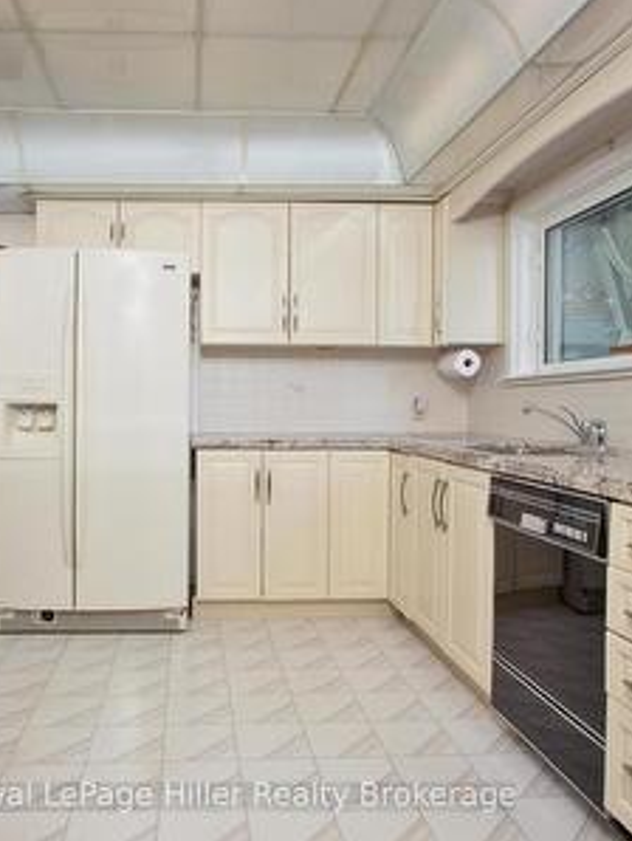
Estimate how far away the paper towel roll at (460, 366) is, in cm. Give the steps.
Opposite edges: (437, 364), (483, 364)
True size ≈ 24.5 cm
Apparent size = 483 - 437 = 46 px
Focal length ≈ 680 px
Depth = focal length * true size / apparent size = 680 * 24.5 / 46 = 362.2 cm
